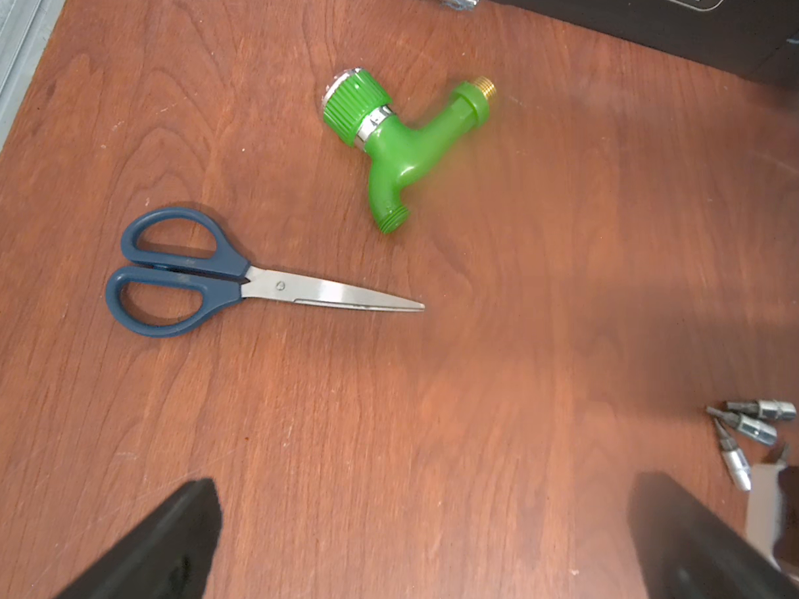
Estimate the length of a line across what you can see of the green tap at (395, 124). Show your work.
True size ≈ 7.1 cm
Edges: (337, 77), (440, 160)
Size in pixels = √((440 - 337)² + (160 - 77)²) = 132 px
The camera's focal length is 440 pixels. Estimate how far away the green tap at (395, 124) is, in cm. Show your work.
Depth = focal length × true size / size in pixels = 440 × 7.1 / 132 = 23.7 cm
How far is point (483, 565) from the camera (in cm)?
21.6
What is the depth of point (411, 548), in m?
0.216
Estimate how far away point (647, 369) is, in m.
0.248
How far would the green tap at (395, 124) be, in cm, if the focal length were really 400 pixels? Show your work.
Depth = focal length × true size / size in pixels = 400 × 7.1 / 132 = 21.5 cm
